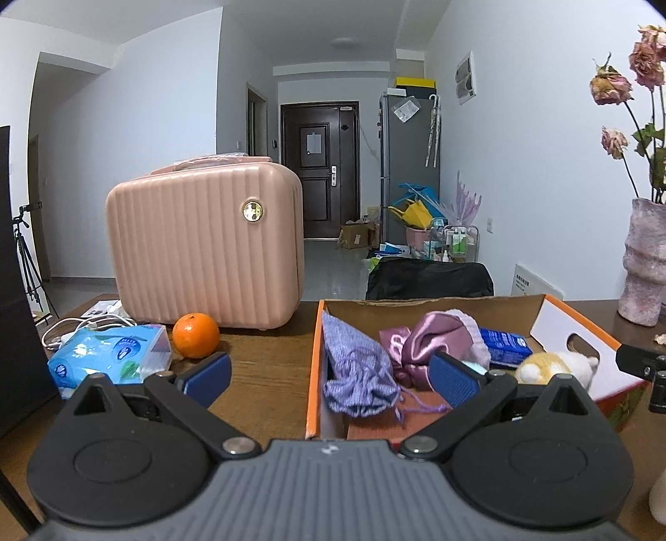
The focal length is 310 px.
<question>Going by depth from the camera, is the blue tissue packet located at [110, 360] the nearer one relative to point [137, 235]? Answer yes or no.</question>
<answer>yes</answer>
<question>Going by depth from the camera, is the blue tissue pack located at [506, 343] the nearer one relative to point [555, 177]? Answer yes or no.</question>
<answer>yes</answer>
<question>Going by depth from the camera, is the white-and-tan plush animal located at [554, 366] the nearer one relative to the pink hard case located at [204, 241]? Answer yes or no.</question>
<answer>yes</answer>
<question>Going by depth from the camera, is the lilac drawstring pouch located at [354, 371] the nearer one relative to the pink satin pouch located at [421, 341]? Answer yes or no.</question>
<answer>yes</answer>
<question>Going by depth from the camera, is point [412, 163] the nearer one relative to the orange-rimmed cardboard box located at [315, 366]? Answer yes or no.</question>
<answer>no</answer>
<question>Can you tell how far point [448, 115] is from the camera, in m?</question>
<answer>The camera is 2.280 metres from point [448, 115].</answer>
